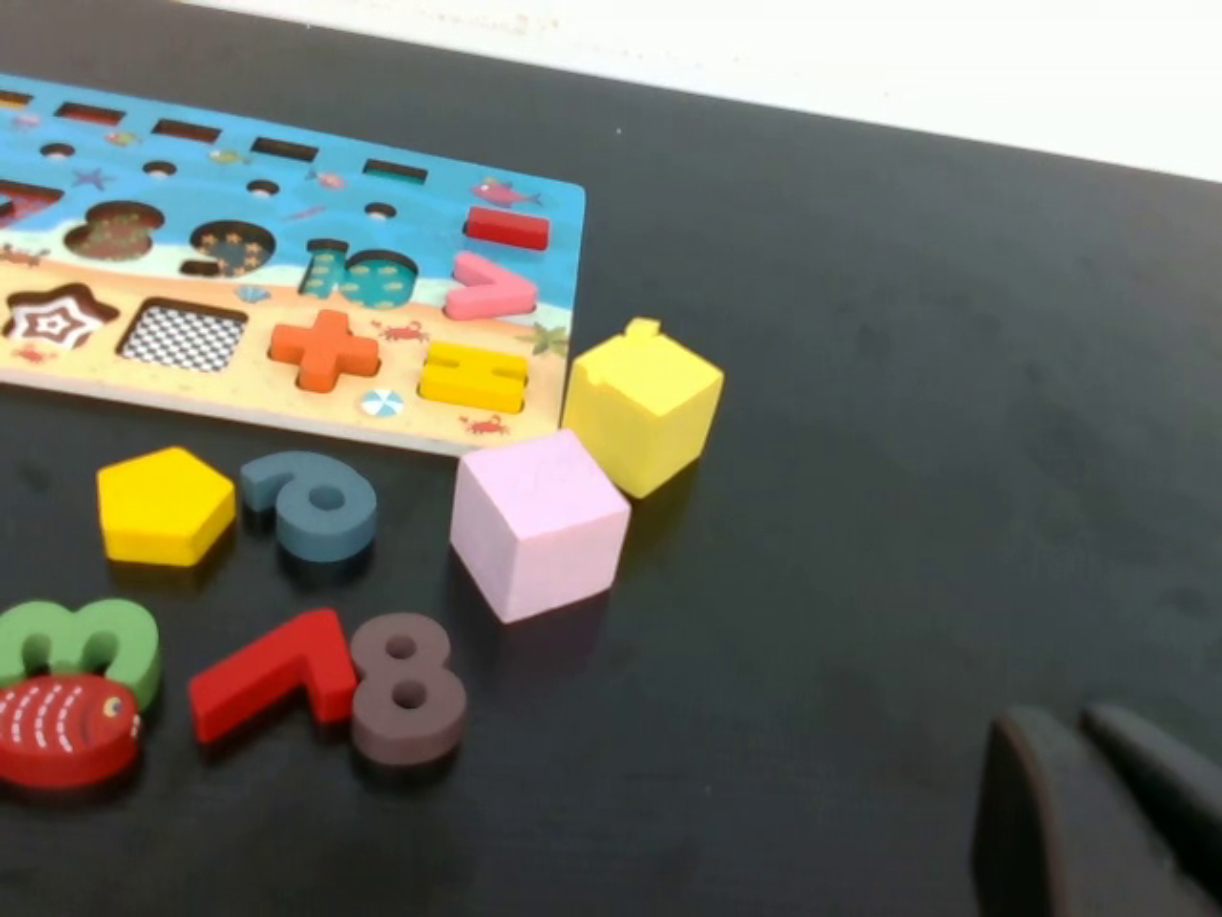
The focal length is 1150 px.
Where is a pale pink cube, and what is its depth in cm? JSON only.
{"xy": [541, 520], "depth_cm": 26.7}
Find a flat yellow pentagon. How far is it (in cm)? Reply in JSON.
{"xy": [165, 505], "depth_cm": 27.1}
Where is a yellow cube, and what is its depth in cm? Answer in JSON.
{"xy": [646, 404], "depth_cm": 30.7}
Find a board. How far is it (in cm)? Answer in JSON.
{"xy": [430, 207], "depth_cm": 41.2}
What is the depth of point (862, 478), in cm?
34.9
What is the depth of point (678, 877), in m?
0.235
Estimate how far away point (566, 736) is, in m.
0.256
